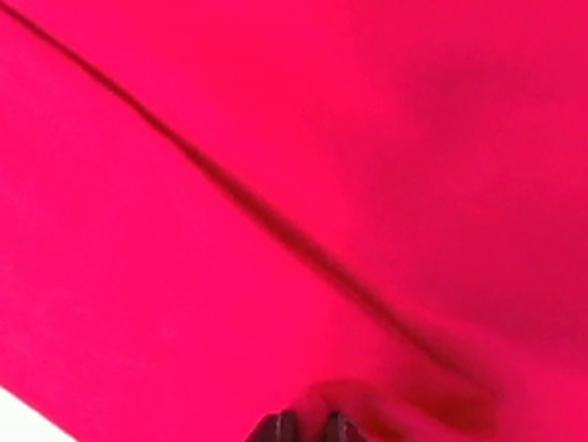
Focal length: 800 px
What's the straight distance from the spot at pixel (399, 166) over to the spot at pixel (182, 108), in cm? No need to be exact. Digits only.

5

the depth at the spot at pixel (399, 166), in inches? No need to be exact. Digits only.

6

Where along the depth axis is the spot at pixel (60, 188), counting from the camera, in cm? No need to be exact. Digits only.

19

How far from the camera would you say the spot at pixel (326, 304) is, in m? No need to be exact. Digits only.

0.18

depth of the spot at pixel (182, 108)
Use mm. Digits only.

168

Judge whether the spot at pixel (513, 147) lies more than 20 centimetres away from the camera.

no

